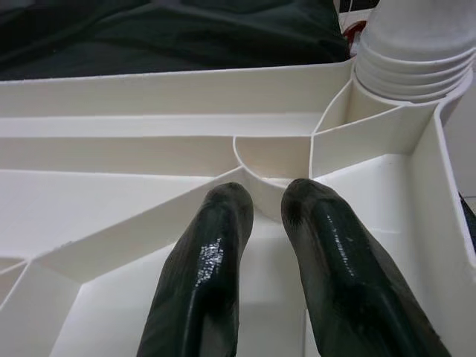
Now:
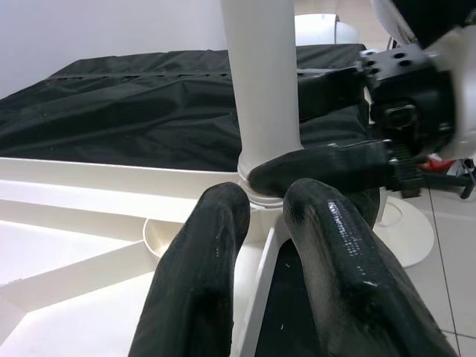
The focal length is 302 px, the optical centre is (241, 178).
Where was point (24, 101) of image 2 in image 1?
out of view
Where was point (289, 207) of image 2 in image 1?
on the gripper
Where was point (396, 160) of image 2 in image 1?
out of view
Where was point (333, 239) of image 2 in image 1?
on the gripper
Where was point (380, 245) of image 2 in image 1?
on the gripper
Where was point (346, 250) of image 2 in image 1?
on the gripper
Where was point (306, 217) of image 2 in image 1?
on the gripper
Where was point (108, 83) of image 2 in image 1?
out of view
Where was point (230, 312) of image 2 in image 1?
on the gripper
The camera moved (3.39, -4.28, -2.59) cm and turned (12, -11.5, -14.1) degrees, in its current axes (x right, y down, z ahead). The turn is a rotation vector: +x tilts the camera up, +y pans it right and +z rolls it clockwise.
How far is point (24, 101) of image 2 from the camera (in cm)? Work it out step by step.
Same point in image 1: out of view, so can't triangulate
Depth by eye ≈ 49.0 cm
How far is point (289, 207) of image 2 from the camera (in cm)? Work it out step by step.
Same point in image 1: it moves with the camera, so can't triangulate
Depth by eye ≈ 9.5 cm
